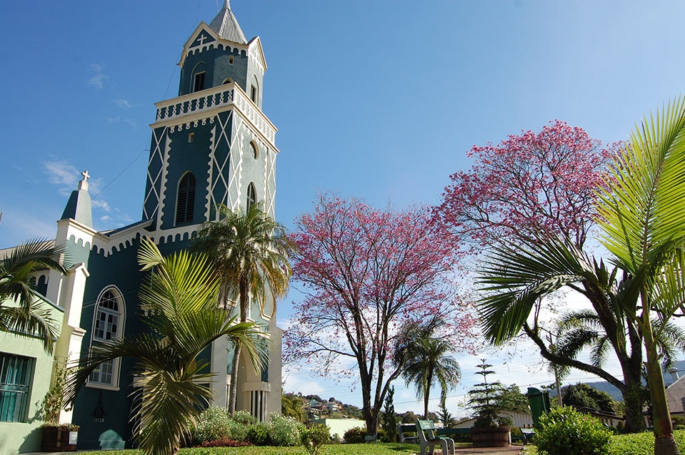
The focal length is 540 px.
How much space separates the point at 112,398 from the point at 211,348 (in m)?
3.85

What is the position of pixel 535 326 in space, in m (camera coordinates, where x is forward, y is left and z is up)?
(16.82, -6.06, -3.13)

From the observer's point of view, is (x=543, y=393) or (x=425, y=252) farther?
(x=425, y=252)

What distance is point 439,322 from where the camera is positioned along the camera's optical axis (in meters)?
21.4

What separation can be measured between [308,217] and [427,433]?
9606 millimetres

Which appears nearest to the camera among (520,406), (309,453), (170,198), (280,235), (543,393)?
(309,453)

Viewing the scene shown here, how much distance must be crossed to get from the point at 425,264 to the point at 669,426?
16122 millimetres

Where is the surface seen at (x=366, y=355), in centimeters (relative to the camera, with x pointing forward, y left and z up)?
(2092, -92, -500)

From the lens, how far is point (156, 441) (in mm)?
6095

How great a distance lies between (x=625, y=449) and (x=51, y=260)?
12241 mm

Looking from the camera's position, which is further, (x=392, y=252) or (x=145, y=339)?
(x=392, y=252)

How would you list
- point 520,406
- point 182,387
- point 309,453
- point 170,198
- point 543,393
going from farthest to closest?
point 520,406, point 170,198, point 543,393, point 309,453, point 182,387

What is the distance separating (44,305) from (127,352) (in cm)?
1090

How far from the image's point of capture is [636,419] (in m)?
14.8

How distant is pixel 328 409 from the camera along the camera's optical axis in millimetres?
74958

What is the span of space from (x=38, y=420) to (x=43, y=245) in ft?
18.9

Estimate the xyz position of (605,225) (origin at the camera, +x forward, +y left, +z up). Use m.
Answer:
(6.03, -2.96, 0.03)

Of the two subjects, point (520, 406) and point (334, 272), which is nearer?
point (334, 272)

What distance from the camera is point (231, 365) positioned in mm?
20001

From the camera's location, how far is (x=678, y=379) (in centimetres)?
4496

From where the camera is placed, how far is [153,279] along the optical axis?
24.6ft

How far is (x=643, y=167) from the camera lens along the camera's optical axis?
5.62 metres

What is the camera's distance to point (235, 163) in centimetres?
2371
